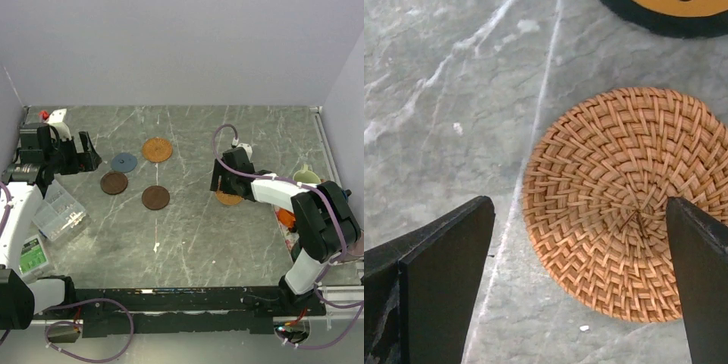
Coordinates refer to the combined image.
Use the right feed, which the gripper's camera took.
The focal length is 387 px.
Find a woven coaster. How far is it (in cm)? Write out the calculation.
Location: (643, 197)
Opposite edges: (555, 280), (717, 120)
Apparent size = sqrt((717 - 555)**2 + (280 - 120)**2) = 228 px
Actual size ~ 9.6 cm
Depth = focal length * actual size / apparent size = 387 * 9.6 / 228 = 16.3 cm
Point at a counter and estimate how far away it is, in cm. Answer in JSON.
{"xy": [370, 52], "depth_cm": 17.2}
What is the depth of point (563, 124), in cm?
15.8
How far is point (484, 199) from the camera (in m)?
0.142
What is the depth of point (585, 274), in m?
0.166
